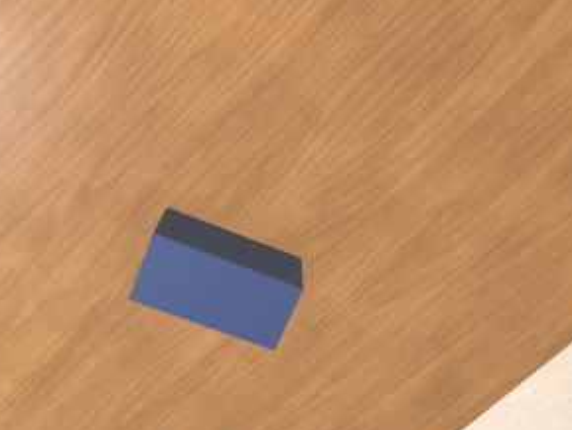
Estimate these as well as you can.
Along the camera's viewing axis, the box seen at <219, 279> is 47.4 centimeters out.
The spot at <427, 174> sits 51.3 centimeters from the camera.
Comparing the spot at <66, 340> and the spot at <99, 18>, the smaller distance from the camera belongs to the spot at <99, 18>.
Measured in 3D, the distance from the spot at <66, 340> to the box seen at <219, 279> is 17.4 centimeters.
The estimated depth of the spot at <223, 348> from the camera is 56.1 centimeters.
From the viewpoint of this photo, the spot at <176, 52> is 48.2 centimeters away.
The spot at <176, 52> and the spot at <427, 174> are 21.5 centimeters apart.
